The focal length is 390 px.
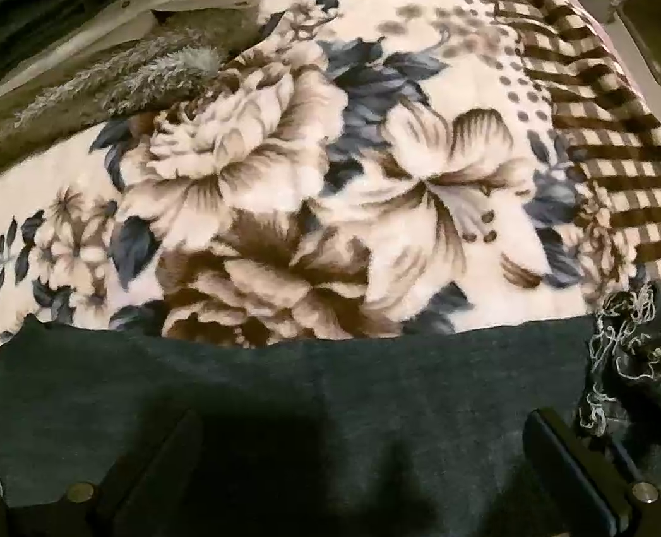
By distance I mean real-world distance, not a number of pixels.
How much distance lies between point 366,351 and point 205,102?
0.719 ft

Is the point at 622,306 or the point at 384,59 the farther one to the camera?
the point at 384,59

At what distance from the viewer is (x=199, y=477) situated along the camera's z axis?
196mm

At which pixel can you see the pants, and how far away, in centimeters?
(297, 436), 20.3 centimeters

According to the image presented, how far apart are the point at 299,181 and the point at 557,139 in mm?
201

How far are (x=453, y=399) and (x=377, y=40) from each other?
282mm

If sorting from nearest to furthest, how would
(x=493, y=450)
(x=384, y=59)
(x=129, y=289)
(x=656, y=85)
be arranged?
(x=493, y=450) → (x=129, y=289) → (x=384, y=59) → (x=656, y=85)

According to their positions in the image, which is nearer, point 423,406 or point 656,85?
point 423,406

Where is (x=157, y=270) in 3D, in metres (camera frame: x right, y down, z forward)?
(-0.113, 0.000, 0.235)

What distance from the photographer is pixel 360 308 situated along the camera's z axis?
0.23 metres

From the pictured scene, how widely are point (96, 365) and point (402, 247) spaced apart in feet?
0.70

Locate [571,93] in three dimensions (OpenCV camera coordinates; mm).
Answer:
(207, -160, 267)

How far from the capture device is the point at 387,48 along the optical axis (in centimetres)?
28.1

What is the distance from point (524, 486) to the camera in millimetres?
191

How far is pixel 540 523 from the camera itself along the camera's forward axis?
0.600 feet

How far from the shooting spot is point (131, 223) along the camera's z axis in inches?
9.63

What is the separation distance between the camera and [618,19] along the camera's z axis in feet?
3.52

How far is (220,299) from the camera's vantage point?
22.9 cm
